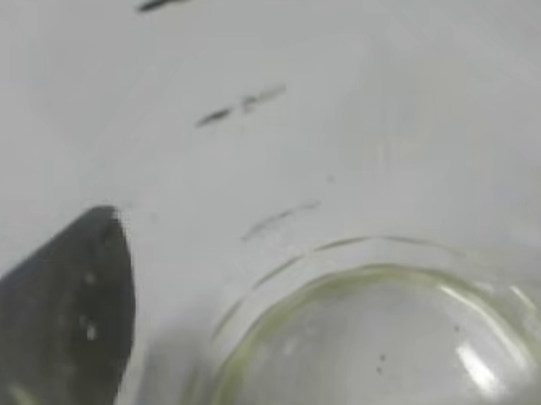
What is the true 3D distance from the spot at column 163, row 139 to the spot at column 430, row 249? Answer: 0.060 m.
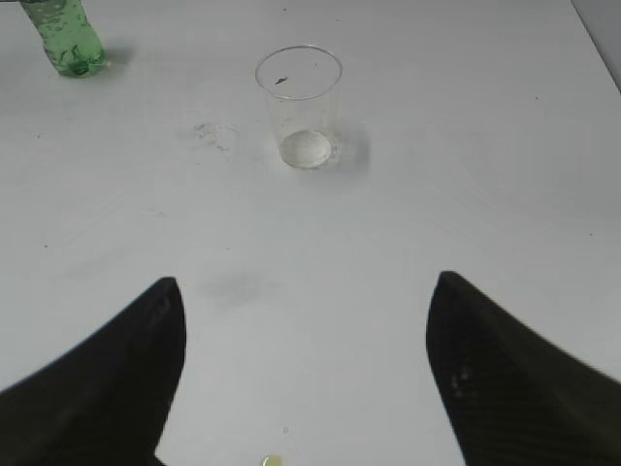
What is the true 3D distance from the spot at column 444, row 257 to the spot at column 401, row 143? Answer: 0.135 m.
